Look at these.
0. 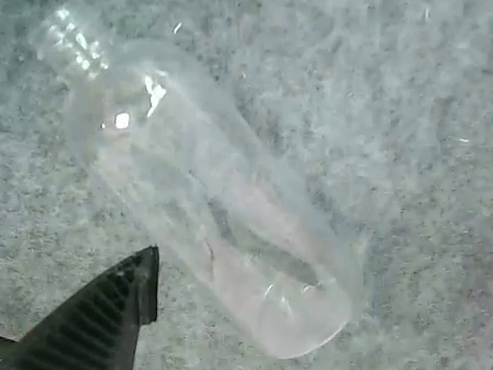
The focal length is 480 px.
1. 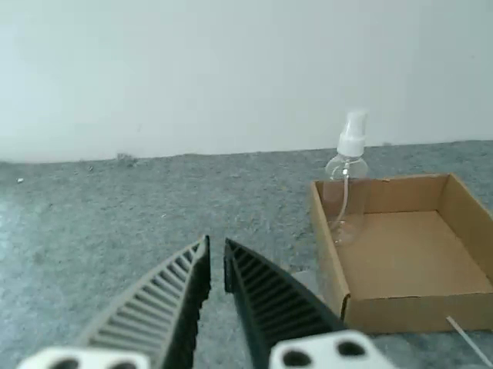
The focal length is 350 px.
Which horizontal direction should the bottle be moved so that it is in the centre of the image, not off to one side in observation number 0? right
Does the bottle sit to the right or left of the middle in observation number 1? right
